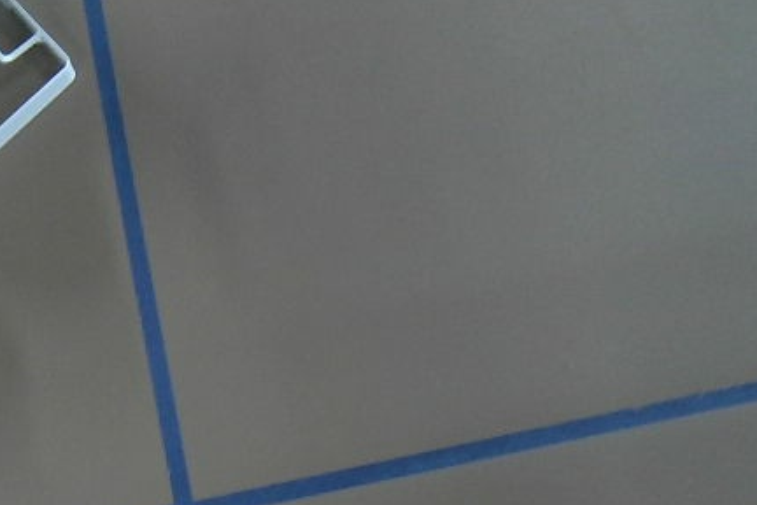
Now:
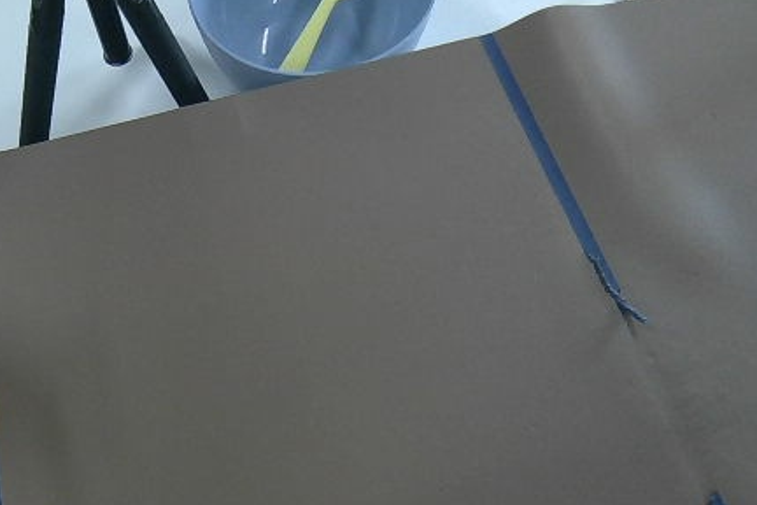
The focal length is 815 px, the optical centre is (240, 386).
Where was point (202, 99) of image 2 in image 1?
out of view
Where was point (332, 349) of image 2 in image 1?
[529, 86]
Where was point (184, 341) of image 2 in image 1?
[355, 65]
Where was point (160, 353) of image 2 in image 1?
[325, 78]
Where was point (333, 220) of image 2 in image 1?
out of view
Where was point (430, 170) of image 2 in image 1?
out of view
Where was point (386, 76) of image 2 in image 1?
out of view
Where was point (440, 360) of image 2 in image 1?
[654, 107]
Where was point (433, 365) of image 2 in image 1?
[646, 112]
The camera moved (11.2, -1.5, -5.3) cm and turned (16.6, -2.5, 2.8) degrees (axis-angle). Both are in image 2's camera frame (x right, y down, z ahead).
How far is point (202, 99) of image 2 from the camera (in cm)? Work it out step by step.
Same point in image 1: out of view, so can't triangulate
Depth ≈ 61.9 cm
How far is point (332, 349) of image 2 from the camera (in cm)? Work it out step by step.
Same point in image 1: (529, 86)
Lens distortion: small
With the camera's turn undone = (529, 86) rotated by (-16.6, 2.5, -2.8) degrees = (541, 318)
Parallax in x = 541 - 332 = 209 px
Pixels from centre = 541 - 240 = 301 px
Depth = (focal length · move right - pixels from centre · move ahead) / parallax = (815 · 11.2 - 301 · (-5.3)) / 209 = (9128 - (-1595.3)) / 209 = 10723.3 / 209 = 51.3 cm
